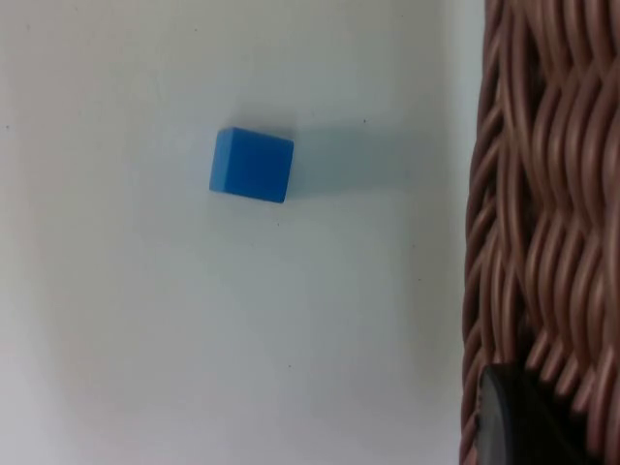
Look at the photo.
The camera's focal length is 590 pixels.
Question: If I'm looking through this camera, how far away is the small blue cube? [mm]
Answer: ~263 mm.

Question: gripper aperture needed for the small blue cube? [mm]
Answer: ~37 mm.

